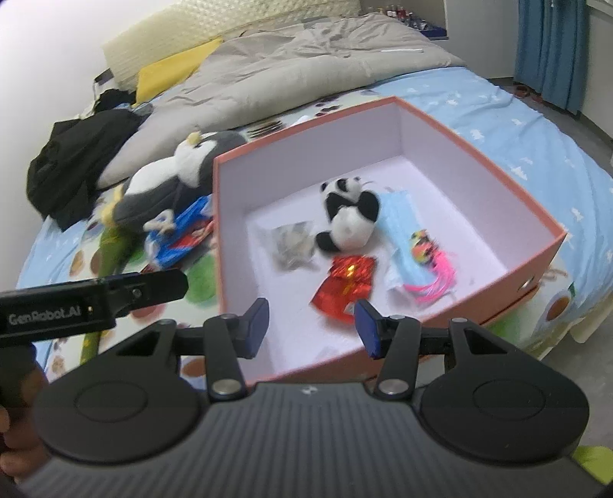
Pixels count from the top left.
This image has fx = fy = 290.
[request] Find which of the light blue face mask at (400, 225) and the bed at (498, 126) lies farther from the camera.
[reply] bed
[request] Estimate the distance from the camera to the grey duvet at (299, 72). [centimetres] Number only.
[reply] 66.3
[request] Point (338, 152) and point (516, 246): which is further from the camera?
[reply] point (338, 152)
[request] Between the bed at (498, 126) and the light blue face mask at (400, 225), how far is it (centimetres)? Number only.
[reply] 37.7
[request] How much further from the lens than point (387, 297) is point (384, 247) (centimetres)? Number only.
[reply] 4.9
